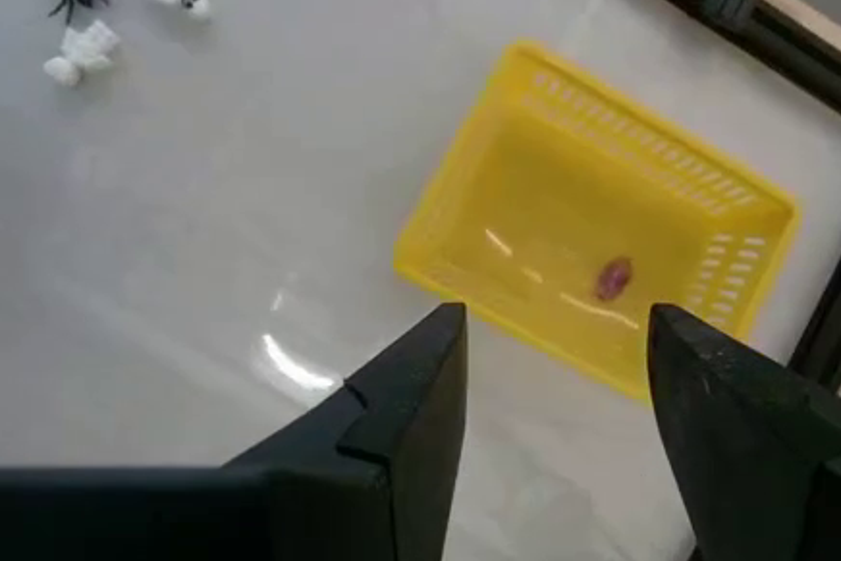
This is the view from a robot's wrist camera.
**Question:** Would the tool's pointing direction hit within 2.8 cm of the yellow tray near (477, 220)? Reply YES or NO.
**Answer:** NO.

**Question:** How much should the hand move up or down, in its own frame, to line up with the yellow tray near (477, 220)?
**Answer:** Down 4.8 cm.

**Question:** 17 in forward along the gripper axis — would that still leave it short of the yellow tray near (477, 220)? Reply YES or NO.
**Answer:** NO.

